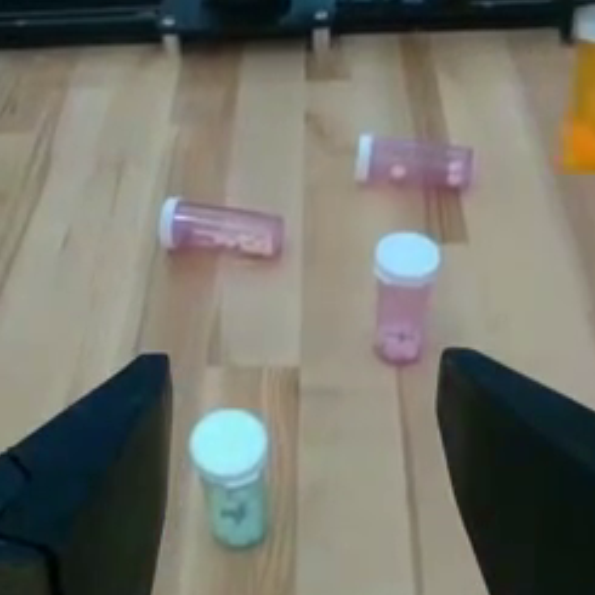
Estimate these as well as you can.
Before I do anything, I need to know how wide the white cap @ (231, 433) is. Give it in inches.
1.0 in
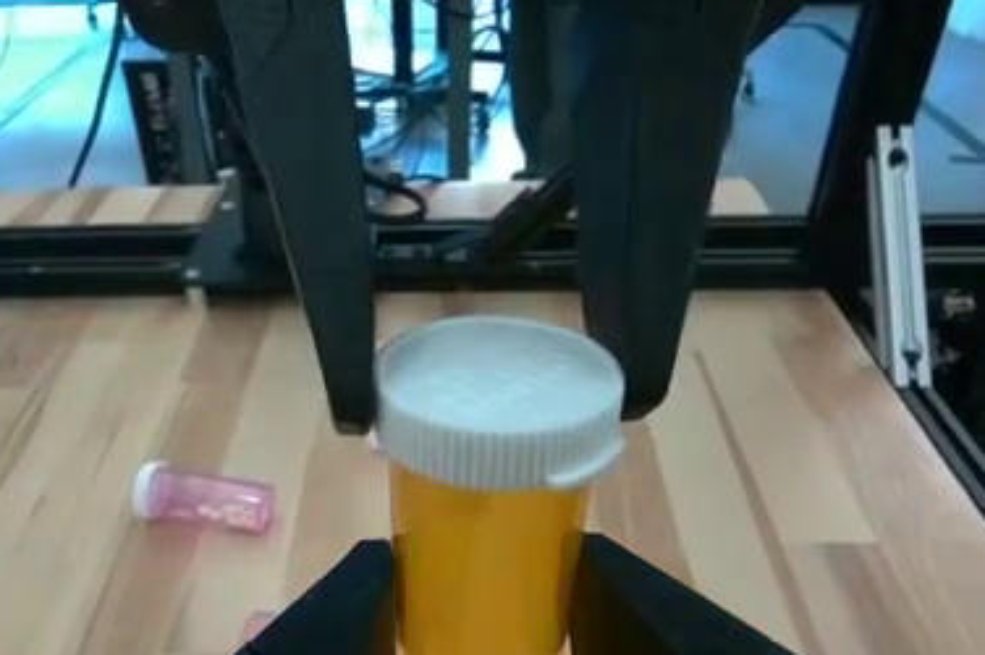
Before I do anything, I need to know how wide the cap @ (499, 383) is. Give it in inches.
0.9 in
